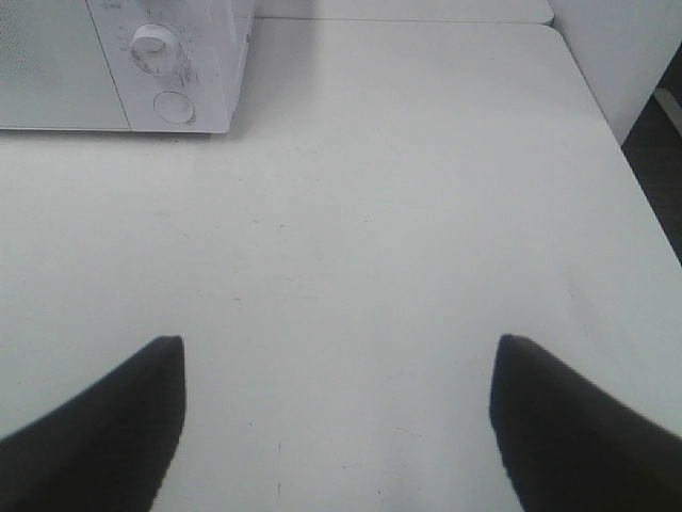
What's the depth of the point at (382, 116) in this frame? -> About 55.8 centimetres.
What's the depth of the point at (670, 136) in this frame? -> About 169.7 centimetres.
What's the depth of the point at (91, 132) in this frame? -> About 52.8 centimetres.
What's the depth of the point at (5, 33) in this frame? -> About 42.9 centimetres.
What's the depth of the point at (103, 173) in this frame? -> About 49.3 centimetres.
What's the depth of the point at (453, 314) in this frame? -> About 40.2 centimetres.
